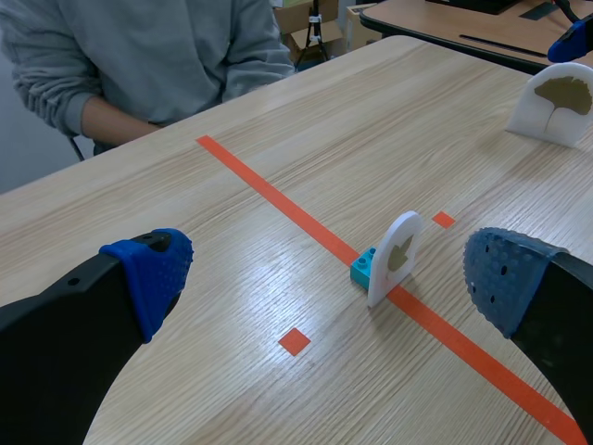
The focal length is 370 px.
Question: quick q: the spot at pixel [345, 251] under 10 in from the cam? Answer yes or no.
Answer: No

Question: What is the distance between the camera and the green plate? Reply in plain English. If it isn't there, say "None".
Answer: None

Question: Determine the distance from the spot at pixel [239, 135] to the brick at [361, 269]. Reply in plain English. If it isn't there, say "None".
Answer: It's about 11.6 in.

